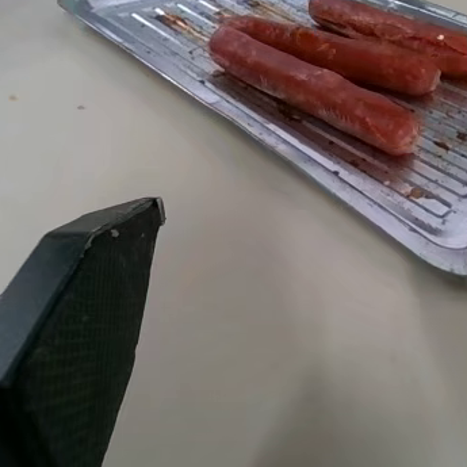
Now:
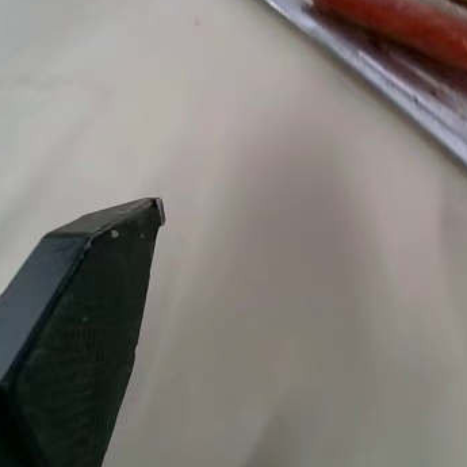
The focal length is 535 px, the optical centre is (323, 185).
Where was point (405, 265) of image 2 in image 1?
[351, 383]
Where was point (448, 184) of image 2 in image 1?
[386, 271]
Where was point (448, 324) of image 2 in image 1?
[413, 455]
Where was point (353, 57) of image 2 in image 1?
[263, 131]
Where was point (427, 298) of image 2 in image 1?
[382, 424]
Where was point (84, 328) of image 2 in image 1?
on the gripper
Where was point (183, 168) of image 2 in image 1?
hidden
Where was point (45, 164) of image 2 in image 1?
out of view
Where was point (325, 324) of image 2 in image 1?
out of view
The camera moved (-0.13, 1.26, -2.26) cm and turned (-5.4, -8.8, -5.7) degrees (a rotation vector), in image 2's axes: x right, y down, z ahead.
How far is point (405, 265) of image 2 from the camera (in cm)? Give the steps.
Match in image 1: (351, 383)
Lens distortion: small
Without the rotation = (351, 383) rotated by (5.4, 8.8, 5.7) degrees = (415, 336)
Shift in y = 336 - 265 = 71 px
Pixels from centre = 336 - 185 = 151 px
Depth = (focal length * move down - pixels from centre * move ahead) / shift = (535 * 1.26 - 151 * (-2.26)) / 71 = (674.1 - (-341.26)) / 71 = 1015.36 / 71 = 14.3 cm
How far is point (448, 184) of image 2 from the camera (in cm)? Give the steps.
Match in image 1: (386, 271)
Lens distortion: small
Without the rotation = (386, 271) rotated by (5.4, 8.8, 5.7) degrees = (464, 232)
Shift in y = 232 - 184 = 48 px
Pixels from centre = 232 - 185 = 47 px
Depth = (focal length * move down - pixels from centre * move ahead) / shift = (535 * 1.26 - 47 * (-2.26)) / 48 = (674.1 - (-106.22)) / 48 = 780.32 / 48 = 16.3 cm
